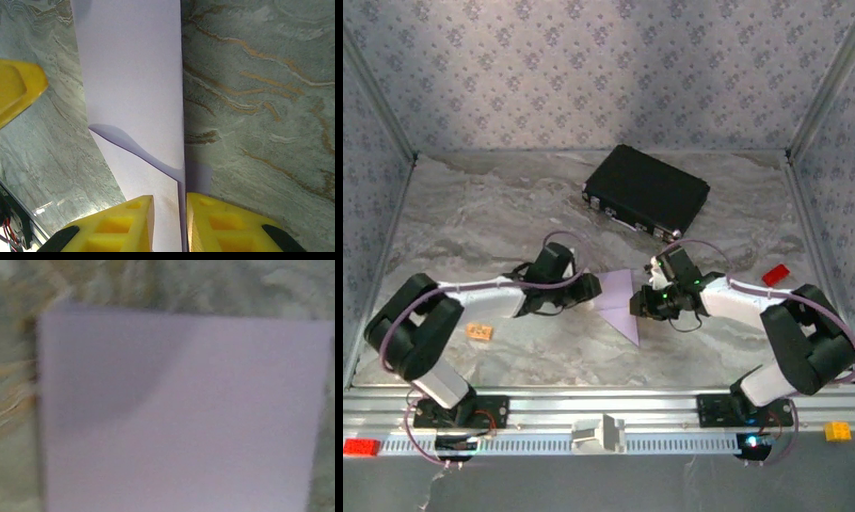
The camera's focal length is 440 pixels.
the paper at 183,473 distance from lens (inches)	5.7
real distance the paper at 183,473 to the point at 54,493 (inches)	1.9
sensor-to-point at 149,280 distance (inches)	5.1
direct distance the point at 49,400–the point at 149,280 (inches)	1.8
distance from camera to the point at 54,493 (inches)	4.3
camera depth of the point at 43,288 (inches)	4.2
